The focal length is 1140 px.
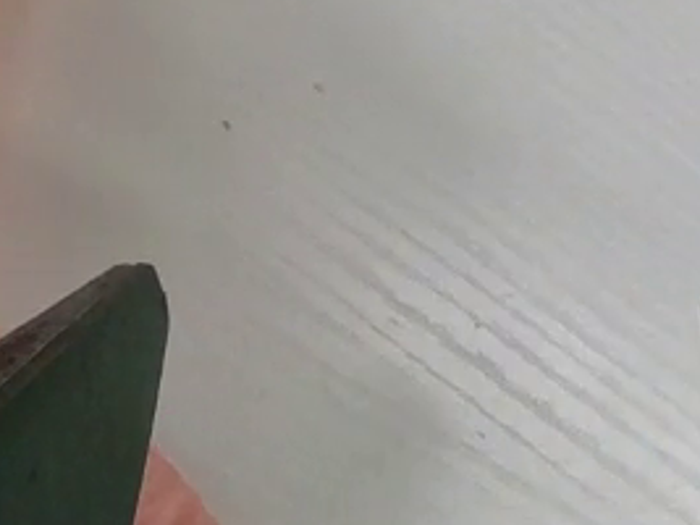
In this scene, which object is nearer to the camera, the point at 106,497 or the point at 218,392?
the point at 106,497

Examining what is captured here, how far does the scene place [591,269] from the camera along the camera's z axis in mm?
240

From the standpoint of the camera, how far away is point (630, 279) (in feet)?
0.790

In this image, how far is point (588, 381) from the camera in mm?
236

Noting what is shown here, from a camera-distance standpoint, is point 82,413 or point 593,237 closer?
point 82,413

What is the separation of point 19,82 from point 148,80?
25 mm

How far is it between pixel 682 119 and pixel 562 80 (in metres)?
0.029

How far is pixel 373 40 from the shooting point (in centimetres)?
24.1

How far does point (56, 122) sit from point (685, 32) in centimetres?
13.9

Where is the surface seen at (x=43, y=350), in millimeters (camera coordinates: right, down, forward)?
(-30, 8, 115)

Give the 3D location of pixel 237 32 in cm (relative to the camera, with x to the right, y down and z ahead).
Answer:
(-2.3, -4.8, 23.7)

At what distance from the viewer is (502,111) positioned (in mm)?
243

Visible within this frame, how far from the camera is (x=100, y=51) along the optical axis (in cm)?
23.2

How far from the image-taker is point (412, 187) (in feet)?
0.777

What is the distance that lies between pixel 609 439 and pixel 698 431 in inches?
0.79

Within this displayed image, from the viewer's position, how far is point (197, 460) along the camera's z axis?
222 mm

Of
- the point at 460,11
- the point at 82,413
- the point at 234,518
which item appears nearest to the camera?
the point at 82,413

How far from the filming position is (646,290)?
0.241 m

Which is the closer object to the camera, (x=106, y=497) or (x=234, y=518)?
(x=106, y=497)

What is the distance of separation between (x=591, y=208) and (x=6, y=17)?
12.7 cm

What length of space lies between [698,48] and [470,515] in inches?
4.56

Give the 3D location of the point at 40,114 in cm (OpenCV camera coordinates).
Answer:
(-6.1, -3.0, 22.8)

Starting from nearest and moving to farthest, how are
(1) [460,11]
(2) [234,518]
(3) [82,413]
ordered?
(3) [82,413]
(2) [234,518]
(1) [460,11]
